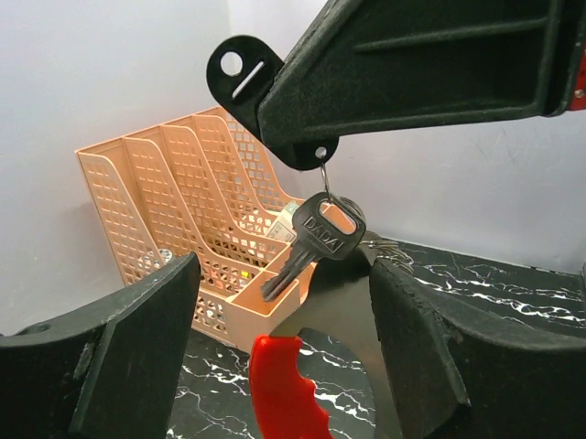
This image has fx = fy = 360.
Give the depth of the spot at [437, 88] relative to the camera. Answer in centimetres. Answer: It's roughly 10.6 centimetres from the lens.
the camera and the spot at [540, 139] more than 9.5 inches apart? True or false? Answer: true
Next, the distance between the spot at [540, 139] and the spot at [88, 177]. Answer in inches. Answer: roughly 28.3 inches
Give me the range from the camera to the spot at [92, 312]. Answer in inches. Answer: The camera is 3.4 inches from the spot at [92, 312].
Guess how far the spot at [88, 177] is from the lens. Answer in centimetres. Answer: It's 53.5 centimetres away.
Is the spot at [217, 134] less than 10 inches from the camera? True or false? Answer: false
